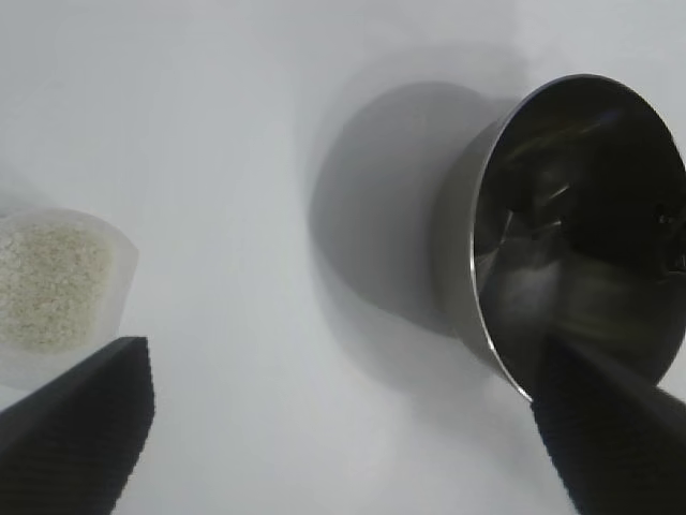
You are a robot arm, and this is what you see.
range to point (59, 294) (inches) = 11.1
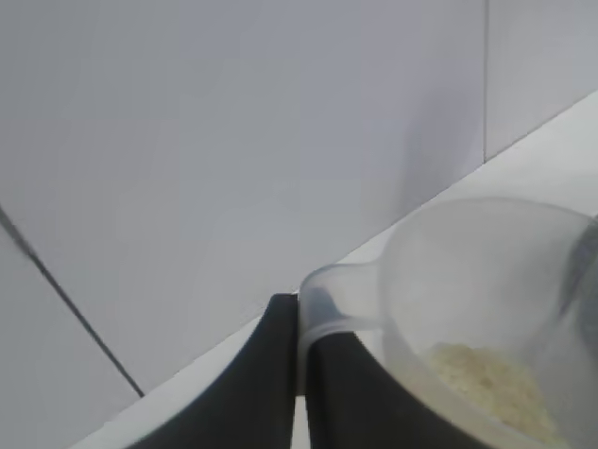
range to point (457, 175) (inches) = 19.2
